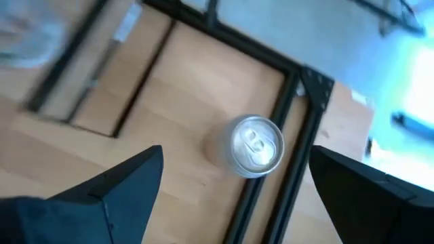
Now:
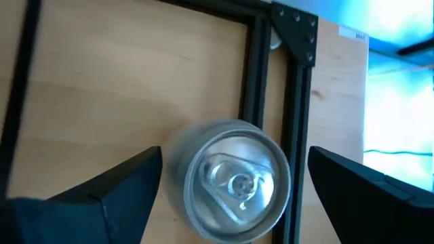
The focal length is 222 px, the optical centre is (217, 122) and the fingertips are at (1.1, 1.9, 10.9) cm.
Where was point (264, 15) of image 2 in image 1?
[297, 71]
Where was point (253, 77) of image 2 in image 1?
[280, 108]
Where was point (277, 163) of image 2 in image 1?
[278, 141]
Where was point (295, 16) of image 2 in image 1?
[318, 78]
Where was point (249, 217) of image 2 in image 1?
[258, 165]
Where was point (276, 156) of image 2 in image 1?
[278, 137]
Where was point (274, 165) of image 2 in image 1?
[276, 142]
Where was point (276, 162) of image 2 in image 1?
[278, 141]
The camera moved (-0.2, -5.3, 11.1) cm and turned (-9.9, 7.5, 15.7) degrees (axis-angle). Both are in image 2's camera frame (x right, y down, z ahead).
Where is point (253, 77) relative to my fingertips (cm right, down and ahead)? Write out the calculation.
In image 1: (280, 108)
Lens distortion: small
Without the rotation = (280, 108) rotated by (9.9, -7.5, -15.7) degrees = (240, 57)
Shift in y = 57 − 77 = -20 px
Pixels from centre = 57 − 122 = -65 px
Depth = (focal length × move down − pixels from centre × move ahead) ÷ shift = (222 × (-5.3) − (-65) × 11.1) ÷ (-20) = (-1176.6 − (-721.5)) ÷ (-20) = -455.1 ÷ (-20) = 22.8 cm
Right of the camera = (x − centre x) × depth ÷ focal length = (253 − 217) × 22.8 ÷ 222 = 3.7 cm
Down from the camera = (y − centre y) × depth ÷ focal length = (77 − 122) × 22.8 ÷ 222 = -4.6 cm
From the fingertips = (right, down, depth) − fingertips = (3.7, -4.6, 22.8) − (1.1, 1.9, 10.9) = (2.6, -6.5, 11.9) cm
Would the fingertips close on that exact spot? no
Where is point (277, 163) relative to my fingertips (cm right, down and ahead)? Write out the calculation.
In image 1: (278, 141)
Lens distortion: small
Without the rotation = (278, 141) rotated by (9.9, -7.5, -15.7) degrees = (246, 90)
Shift in y = 90 − 163 = -73 px
Pixels from centre = 90 − 122 = -32 px
Depth = (focal length × move down − pixels from centre × move ahead) ÷ shift = (222 × (-5.3) − (-32) × 11.1) ÷ (-73) = (-1176.6 − (-355.2)) ÷ (-73) = -821.4 ÷ (-73) = 11.3 cm
Right of the camera = (x − centre x) × depth ÷ focal length = (277 − 217) × 11.3 ÷ 222 = 3.1 cm
Down from the camera = (y − centre y) × depth ÷ focal length = (163 − 122) × 11.3 ÷ 222 = 2.1 cm
From the fingertips = (right, down, depth) − fingertips = (3.1, 2.1, 11.3) − (1.1, 1.9, 10.9) = (2.0, 0.2, 0.4) cm
Would the fingertips close on that exact spot? maybe
